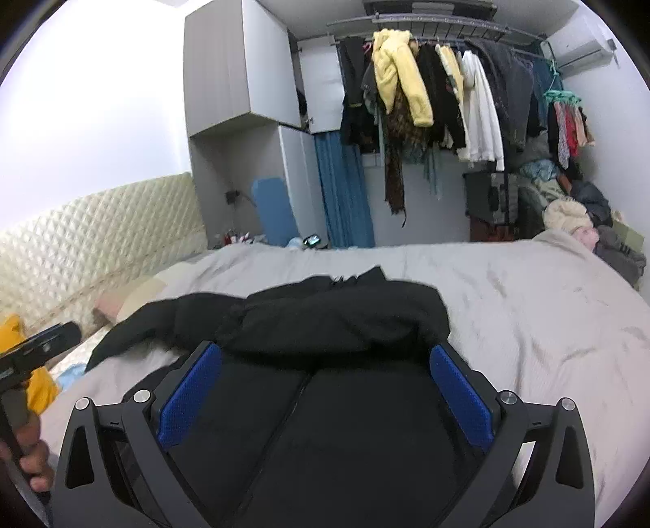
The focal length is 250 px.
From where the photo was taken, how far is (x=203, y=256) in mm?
1052

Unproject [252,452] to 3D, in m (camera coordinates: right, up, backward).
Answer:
(-0.079, -0.202, -0.219)

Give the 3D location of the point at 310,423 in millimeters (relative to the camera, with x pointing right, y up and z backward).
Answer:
(-15, -183, -264)

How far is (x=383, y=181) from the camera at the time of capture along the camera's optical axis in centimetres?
220.5

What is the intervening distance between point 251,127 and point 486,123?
146.1 centimetres

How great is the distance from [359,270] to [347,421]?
0.596 m

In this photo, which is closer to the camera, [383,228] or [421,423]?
[421,423]

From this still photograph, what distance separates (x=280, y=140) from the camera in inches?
57.21

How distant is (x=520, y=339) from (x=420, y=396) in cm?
26.0

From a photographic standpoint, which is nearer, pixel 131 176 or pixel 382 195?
pixel 131 176

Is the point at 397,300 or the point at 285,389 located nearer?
the point at 285,389

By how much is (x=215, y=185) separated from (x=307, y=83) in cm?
134.4

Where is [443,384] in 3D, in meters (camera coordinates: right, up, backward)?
(0.053, -0.049, -0.092)

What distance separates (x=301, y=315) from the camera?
0.412m

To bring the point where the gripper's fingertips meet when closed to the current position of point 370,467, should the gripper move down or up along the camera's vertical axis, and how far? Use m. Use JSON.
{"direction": "down", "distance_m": 0.163}

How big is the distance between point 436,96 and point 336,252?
3.346ft

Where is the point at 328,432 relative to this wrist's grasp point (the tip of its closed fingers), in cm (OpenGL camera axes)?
(0.6, -14.9, -11.7)

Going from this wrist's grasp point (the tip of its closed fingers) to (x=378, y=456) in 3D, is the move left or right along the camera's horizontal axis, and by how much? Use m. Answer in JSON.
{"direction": "right", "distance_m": 0.058}

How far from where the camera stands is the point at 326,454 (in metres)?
0.215

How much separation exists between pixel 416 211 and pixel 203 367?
245.5cm

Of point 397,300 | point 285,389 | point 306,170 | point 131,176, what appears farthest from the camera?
point 306,170

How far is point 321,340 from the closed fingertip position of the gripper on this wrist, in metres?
0.253

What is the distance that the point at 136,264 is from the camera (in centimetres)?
90.4

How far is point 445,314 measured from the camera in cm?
40.8

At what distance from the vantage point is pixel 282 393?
1.070 ft

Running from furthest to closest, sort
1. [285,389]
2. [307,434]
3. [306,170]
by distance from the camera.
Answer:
1. [306,170]
2. [285,389]
3. [307,434]

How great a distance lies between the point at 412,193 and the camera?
2191 millimetres
